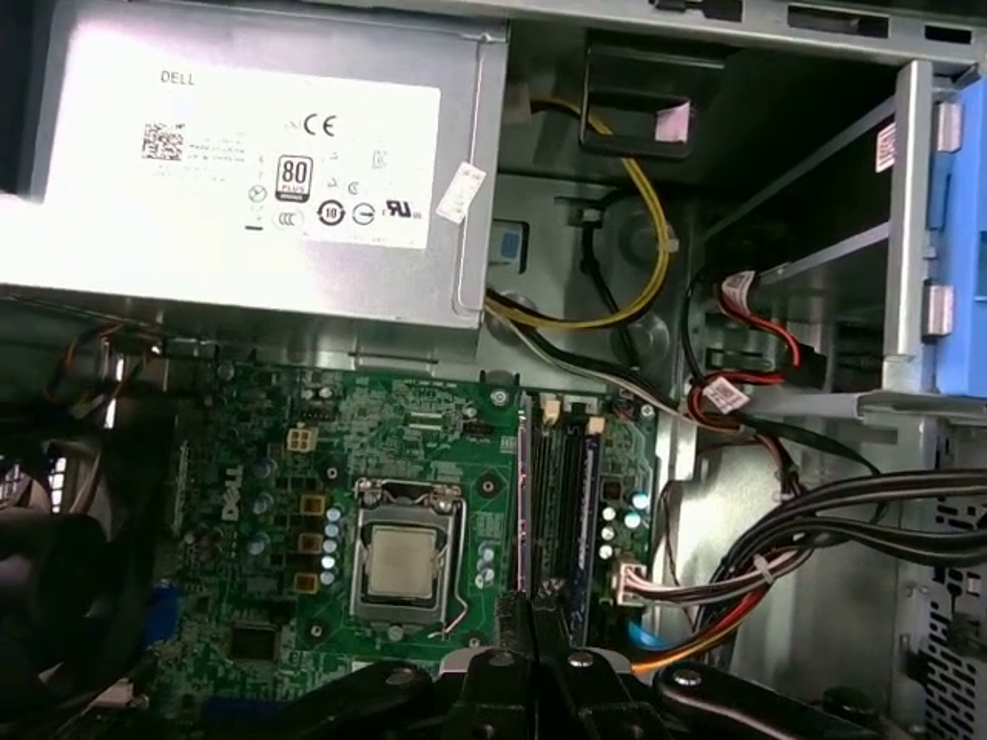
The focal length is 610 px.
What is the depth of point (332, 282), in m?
0.15
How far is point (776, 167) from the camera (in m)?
0.26
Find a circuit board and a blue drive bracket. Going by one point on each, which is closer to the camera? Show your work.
Circuit board: pixel (341, 523), depth ≈ 29.0 cm
Blue drive bracket: pixel (961, 170), depth ≈ 15.6 cm
Compare the depths: 15.6 < 29.0
Closer: blue drive bracket
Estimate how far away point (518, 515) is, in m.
0.29
